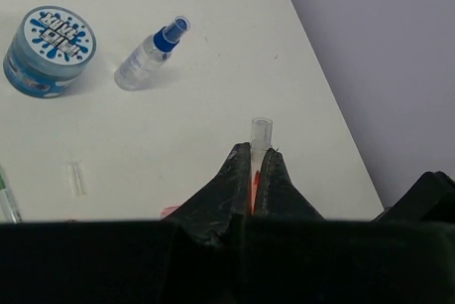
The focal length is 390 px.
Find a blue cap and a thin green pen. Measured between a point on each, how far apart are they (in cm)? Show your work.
Blue cap: pixel (168, 37), depth ≈ 38.9 cm
Thin green pen: pixel (4, 195), depth ≈ 33.2 cm
Difference in the image plane ≈ 19.3 cm
Depth difference = 38.9 - 33.2 = 5.7 cm
Total distance = √(difference in the image plane² + depth difference²) = √(19.3² + 5.7²) = 20.1 cm
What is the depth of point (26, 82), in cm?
36.0
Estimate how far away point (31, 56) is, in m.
0.333
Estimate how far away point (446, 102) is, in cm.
68.8
